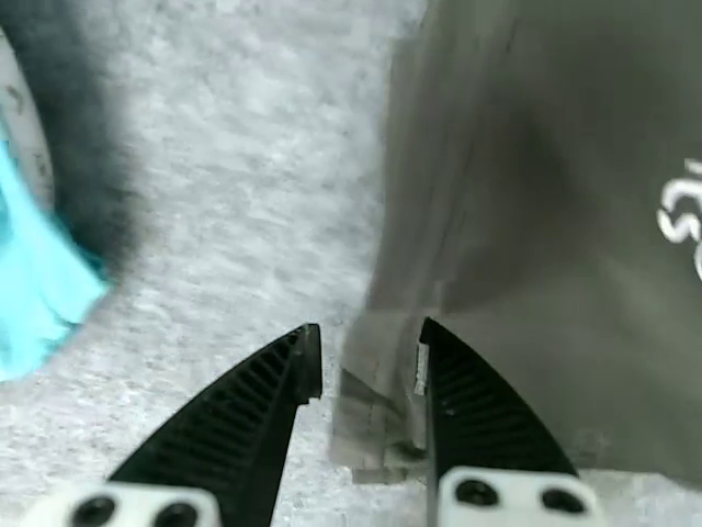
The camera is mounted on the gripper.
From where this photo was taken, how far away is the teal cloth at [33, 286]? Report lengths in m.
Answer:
0.124
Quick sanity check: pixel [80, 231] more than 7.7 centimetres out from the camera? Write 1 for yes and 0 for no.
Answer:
1
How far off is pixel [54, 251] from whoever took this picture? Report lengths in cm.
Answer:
11.9
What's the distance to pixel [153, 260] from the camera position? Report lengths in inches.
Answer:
5.6
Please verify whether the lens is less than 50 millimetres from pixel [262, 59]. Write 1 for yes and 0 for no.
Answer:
0
